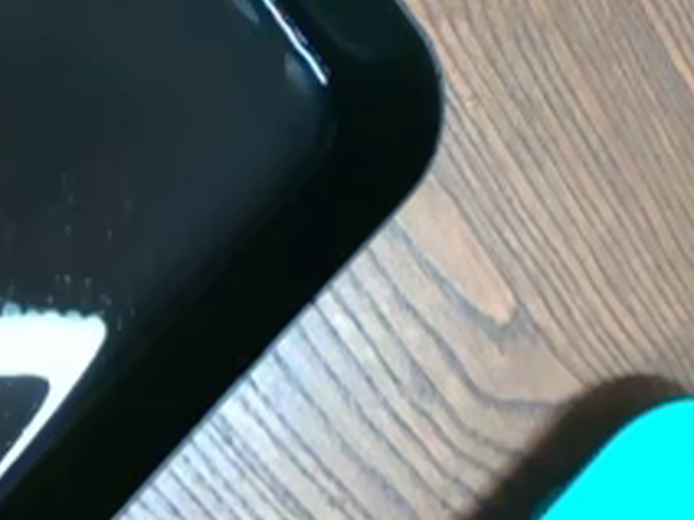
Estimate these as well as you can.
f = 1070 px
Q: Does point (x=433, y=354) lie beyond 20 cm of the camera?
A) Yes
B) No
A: A
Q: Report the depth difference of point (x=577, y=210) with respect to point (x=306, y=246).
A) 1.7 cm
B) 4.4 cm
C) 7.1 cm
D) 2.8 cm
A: C
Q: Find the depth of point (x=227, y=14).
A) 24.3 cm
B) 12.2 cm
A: A
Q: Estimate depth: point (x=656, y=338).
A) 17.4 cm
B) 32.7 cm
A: B
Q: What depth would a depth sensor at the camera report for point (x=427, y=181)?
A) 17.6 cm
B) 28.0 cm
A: B
